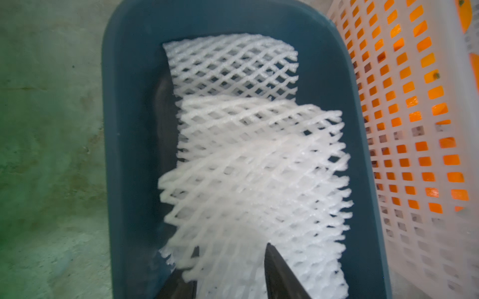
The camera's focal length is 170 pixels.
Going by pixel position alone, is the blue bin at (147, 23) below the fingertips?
No.

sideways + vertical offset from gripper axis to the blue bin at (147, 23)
Left by 2.0 inches, up by 4.3 inches.

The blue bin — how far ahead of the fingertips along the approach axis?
2.3 inches.

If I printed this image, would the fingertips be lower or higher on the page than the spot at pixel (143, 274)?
Higher.

